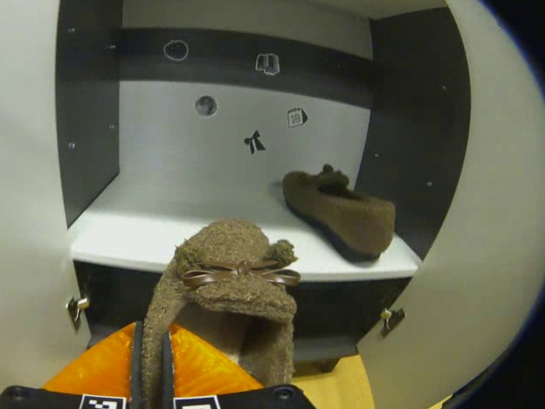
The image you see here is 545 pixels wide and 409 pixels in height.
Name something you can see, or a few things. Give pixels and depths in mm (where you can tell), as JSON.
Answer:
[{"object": "cabinet shelf", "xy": [126, 238], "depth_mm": 302}, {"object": "fuzzy shoe", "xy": [224, 295]}]

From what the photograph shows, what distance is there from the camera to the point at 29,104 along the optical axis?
144 mm

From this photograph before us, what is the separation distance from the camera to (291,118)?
1.718ft

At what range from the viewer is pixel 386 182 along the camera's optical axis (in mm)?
514

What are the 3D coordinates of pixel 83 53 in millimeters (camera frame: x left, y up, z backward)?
(213, 225, -240)

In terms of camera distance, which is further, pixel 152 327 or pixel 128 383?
pixel 152 327

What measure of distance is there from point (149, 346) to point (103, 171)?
1.284 ft

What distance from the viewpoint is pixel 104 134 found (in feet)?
1.220

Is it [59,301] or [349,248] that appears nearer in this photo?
[59,301]

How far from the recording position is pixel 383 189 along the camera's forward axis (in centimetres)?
52.0

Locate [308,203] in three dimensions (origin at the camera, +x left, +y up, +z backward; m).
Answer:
(-0.056, 0.002, -0.429)

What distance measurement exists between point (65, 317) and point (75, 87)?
0.330 m

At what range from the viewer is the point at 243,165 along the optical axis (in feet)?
1.776

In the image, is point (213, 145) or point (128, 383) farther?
point (213, 145)

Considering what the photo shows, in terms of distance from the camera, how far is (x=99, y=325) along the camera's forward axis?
0.361 meters

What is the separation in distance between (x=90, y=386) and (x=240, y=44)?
1.815 ft

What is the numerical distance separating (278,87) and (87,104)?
34.4 cm

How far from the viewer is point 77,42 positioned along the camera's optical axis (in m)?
0.216
